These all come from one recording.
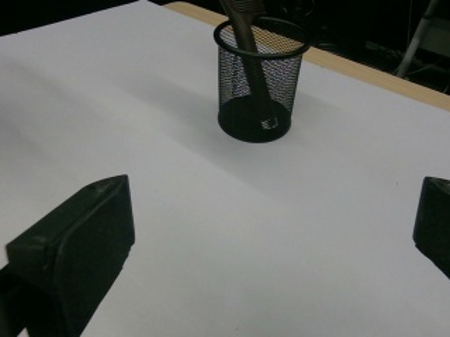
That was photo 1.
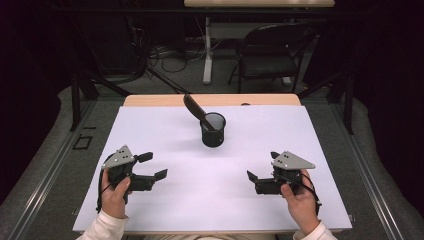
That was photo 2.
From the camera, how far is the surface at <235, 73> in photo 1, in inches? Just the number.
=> 10.7
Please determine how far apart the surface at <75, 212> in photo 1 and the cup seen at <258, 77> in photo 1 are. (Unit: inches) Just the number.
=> 8.9
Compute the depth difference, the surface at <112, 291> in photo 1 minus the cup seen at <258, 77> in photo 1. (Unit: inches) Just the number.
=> -2.2
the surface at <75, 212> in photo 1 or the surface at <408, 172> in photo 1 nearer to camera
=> surface at <75, 212> in photo 1
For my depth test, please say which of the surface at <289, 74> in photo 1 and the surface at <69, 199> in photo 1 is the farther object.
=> surface at <289, 74> in photo 1
